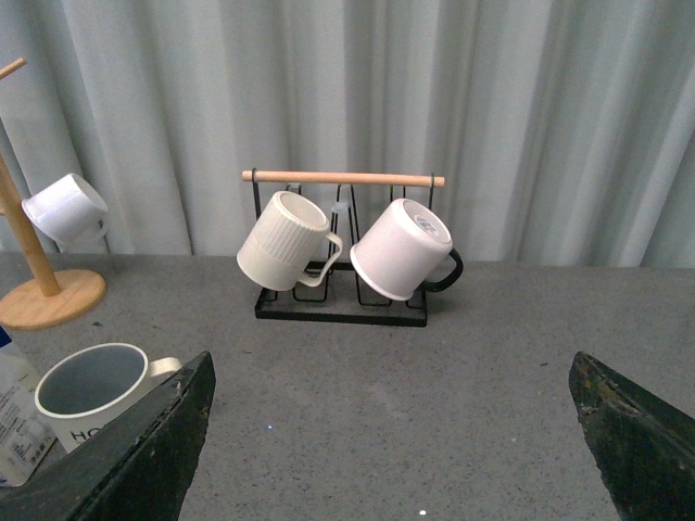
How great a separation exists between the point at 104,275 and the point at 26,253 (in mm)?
119

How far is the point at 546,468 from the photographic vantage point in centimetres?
38.2

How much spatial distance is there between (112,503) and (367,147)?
0.633 metres

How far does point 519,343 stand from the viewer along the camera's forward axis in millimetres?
526

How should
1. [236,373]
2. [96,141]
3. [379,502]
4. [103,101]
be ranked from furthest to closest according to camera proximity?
[96,141] → [103,101] → [236,373] → [379,502]

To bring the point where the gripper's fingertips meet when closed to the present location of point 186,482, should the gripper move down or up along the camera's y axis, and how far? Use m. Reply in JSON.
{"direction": "down", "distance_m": 0.021}

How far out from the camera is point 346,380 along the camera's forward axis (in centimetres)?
47.5

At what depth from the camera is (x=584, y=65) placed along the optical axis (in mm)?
575

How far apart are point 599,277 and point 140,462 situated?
0.731 meters

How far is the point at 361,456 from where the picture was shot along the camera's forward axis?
1.291 ft

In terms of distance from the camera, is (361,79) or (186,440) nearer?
(186,440)

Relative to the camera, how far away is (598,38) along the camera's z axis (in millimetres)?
552

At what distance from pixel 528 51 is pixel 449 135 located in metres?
0.146

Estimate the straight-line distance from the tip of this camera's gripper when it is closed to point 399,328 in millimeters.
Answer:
461

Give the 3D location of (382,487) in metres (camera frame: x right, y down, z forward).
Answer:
(0.030, 0.190, 0.367)

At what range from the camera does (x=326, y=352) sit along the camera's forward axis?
51.5cm

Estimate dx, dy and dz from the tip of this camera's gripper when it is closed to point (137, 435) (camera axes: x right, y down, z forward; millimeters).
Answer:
(-42, 5, -30)

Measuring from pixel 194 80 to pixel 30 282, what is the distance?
0.380 m

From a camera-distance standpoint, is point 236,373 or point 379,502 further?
point 236,373

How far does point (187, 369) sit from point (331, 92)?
558 millimetres

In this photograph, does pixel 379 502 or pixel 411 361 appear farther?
pixel 411 361

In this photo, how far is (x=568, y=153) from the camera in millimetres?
634

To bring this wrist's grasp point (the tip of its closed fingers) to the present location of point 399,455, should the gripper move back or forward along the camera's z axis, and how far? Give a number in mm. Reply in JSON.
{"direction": "forward", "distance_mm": 293}

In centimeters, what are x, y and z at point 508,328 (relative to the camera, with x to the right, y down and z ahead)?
(20.5, 8.0, 55.2)

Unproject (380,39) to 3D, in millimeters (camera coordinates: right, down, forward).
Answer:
(44, -305, 580)

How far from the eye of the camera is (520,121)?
59.0cm

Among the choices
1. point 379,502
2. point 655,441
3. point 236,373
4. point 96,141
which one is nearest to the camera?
point 655,441
